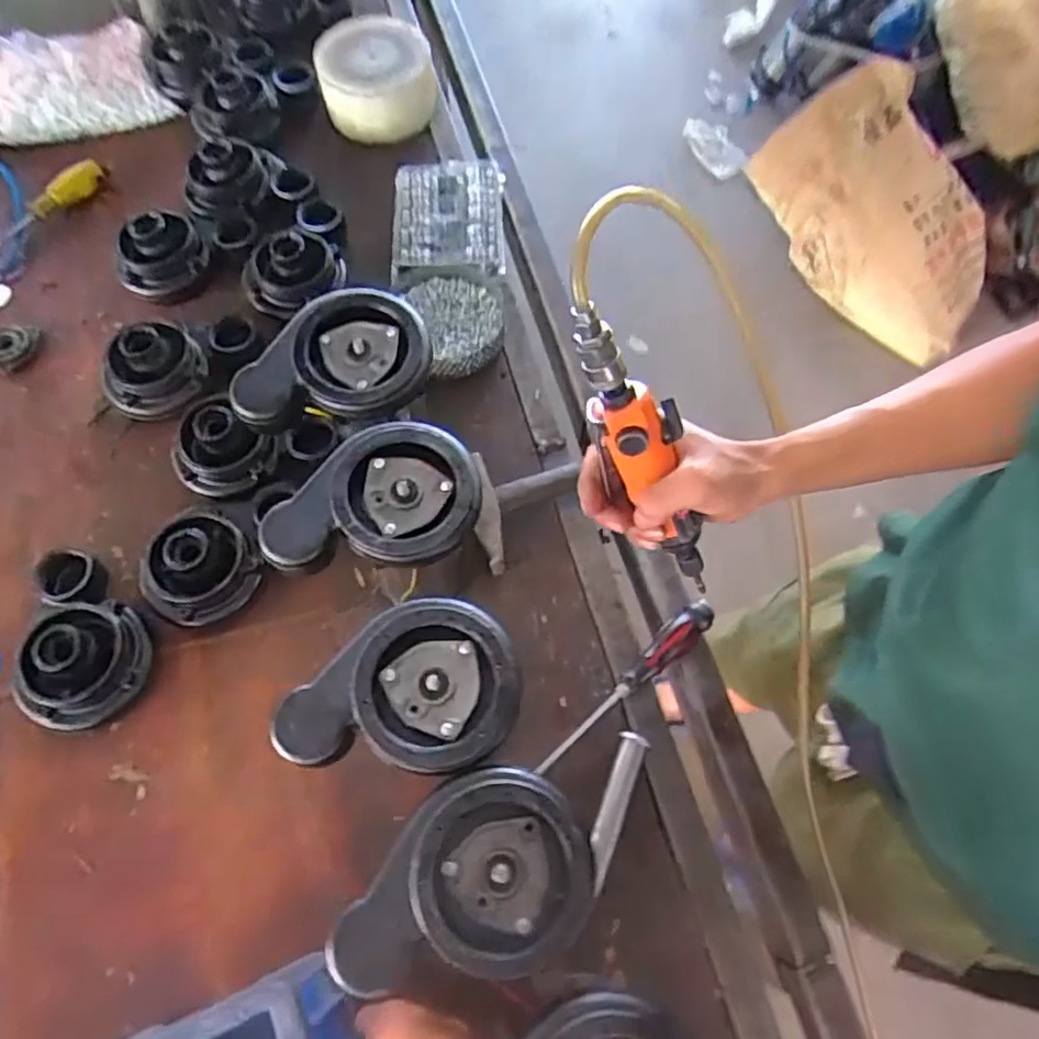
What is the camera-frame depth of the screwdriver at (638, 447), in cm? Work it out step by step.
Edges: (574, 305), (704, 589)
Actual size parallel to the image plane ≈ 20.4 cm
Size in the image = sqrt((704 - 574)^2 + (589 - 305)^2) = 312 px
Focal length ≈ 690 px
Depth = focal length * actual size / size in the image = 690 * 20.4 / 312 = 45.1 cm
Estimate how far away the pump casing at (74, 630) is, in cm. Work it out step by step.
Edges: (75, 549), (75, 732)
Actual size parallel to the image plane ≈ 17.0 cm
Size in the image = 732 - 549 = 183 px
Depth = focal length * actual size / size in the image = 690 * 17.0 / 183 = 64.1 cm
